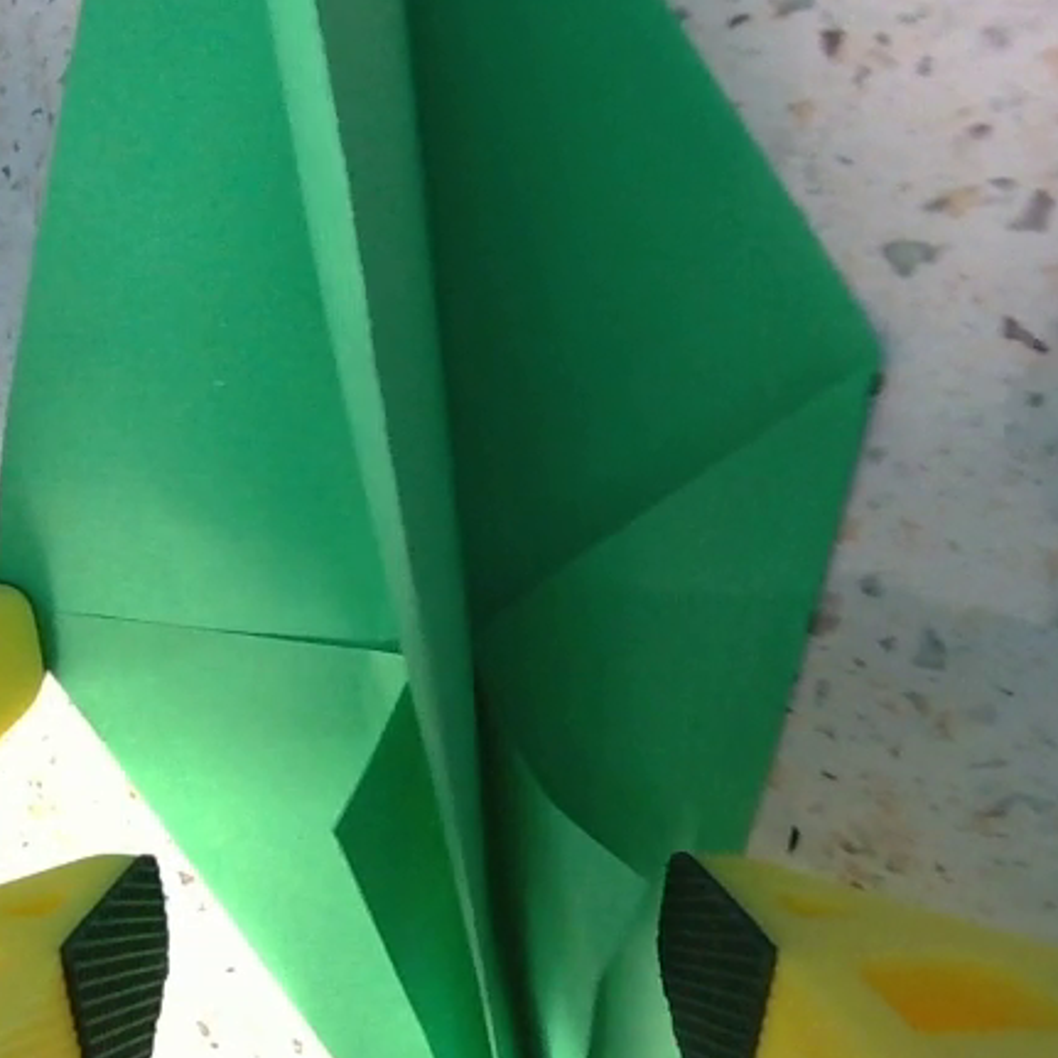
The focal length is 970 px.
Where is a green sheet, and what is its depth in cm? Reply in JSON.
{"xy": [447, 364], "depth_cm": 10.7}
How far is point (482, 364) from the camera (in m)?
0.106
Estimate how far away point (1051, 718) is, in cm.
8.3
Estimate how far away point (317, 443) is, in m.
0.107
